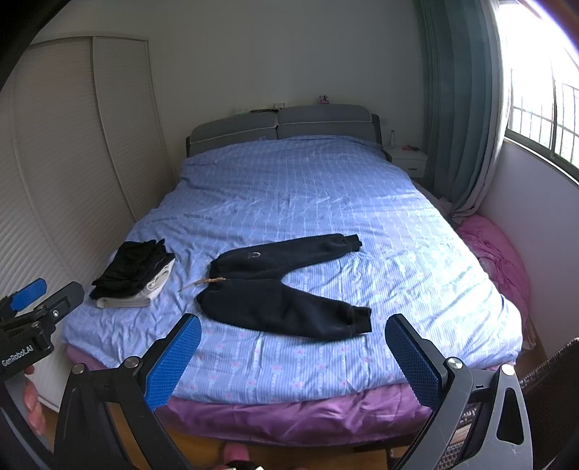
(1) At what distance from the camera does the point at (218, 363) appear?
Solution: Roughly 47.7cm.
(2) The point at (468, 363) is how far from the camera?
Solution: Looks like 36.4cm.
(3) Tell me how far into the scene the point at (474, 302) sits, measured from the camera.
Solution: Estimated at 48.7cm.
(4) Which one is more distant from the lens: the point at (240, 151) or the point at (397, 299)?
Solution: That's the point at (240, 151).
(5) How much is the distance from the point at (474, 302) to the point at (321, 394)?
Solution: About 51.3cm.
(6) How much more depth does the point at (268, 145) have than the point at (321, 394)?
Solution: About 128.5cm further away.
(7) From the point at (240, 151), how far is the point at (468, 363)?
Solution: They're about 189.1cm apart.
